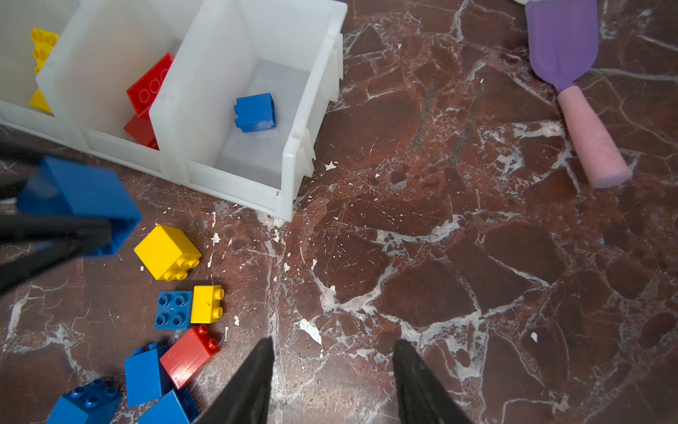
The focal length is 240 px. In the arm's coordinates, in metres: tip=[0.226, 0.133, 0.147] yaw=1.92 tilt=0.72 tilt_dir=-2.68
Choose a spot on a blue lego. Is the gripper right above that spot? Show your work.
Blue lego: at (79, 199)
Spot straight below the gripper: (346, 307)
Gap right in the image: about -0.127 m
Gap up in the image: about 0.059 m
Image right, in the arm's axes = (cos(yaw), sin(yaw)) = (cos(1.92), sin(1.92)) = (-0.342, 0.940)
Image up, in the arm's axes = (-sin(yaw), cos(yaw)) = (-0.940, -0.342)
Move = gap right * image right + gap up * image up = -0.127 * (-0.342, 0.940) + 0.059 * (-0.940, -0.342) = (-0.012, -0.140) m
Goal = tip + move = (0.226, 0.133) + (-0.012, -0.140) = (0.214, -0.007) m
Length of the move = sqrt((-0.012)^2 + (-0.140)^2) = 0.141 m
Lined up (within 0.02 m)? 0.141 >= 0.02, so no
